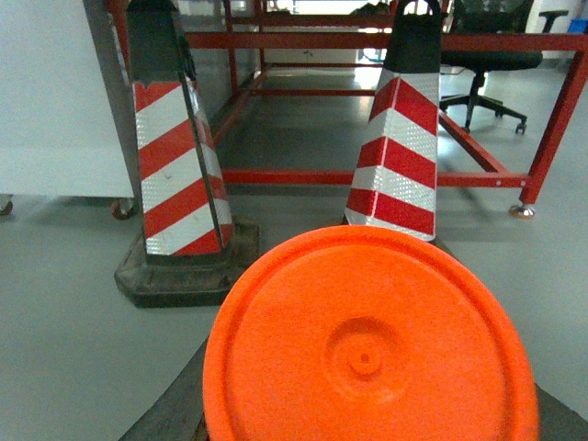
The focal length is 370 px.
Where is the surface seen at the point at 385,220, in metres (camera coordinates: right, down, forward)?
(0.208, -0.023, 0.931)

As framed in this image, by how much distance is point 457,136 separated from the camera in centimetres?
168.8

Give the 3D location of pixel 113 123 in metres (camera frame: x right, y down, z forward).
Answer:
(-0.549, -0.311, 1.075)

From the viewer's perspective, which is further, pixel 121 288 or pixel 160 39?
pixel 121 288

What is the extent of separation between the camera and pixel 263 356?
2.55 inches

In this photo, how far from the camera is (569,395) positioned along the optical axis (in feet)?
2.374

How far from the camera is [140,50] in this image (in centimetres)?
73.2

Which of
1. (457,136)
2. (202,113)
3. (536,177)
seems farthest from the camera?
(457,136)

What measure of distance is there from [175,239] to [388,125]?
572 millimetres

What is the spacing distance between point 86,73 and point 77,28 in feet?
0.353

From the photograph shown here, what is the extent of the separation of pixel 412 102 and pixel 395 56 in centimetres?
10.6

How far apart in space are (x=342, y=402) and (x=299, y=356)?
0.011 meters

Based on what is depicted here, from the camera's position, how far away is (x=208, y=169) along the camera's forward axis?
0.870 meters

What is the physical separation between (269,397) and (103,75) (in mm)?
1171

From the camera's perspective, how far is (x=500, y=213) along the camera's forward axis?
133.8 cm

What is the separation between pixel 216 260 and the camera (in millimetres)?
949

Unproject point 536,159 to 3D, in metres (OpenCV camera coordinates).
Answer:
(0.776, -0.235, 1.224)

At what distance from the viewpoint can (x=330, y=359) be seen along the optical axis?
0.065m

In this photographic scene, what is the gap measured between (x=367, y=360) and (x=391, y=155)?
0.851m

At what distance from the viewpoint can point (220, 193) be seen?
96.3cm

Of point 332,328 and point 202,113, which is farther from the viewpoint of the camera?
point 202,113

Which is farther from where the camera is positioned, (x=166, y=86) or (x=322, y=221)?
(x=322, y=221)

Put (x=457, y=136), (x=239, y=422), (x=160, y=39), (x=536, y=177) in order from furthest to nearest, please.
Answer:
(x=457, y=136) > (x=536, y=177) > (x=160, y=39) > (x=239, y=422)
